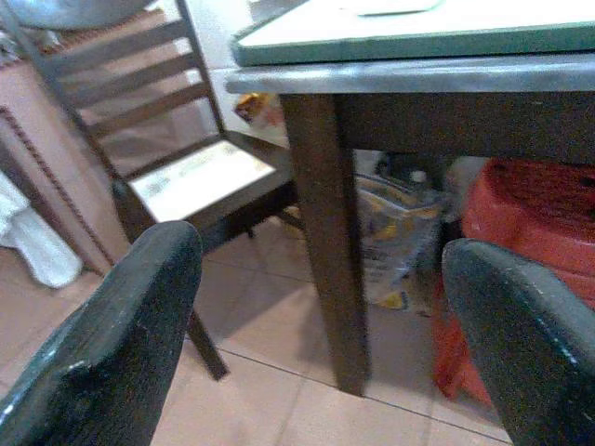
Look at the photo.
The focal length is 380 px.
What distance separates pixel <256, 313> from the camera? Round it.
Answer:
About 104 centimetres.
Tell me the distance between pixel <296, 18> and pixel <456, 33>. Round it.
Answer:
About 22 centimetres.
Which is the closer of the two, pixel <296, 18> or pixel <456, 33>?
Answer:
Pixel <456, 33>.
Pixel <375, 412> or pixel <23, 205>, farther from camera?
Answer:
Pixel <23, 205>.
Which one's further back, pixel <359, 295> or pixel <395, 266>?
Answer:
Pixel <395, 266>.
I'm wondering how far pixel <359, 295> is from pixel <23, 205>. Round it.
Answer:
About 97 centimetres.
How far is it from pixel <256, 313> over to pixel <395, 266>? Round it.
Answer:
About 40 centimetres.
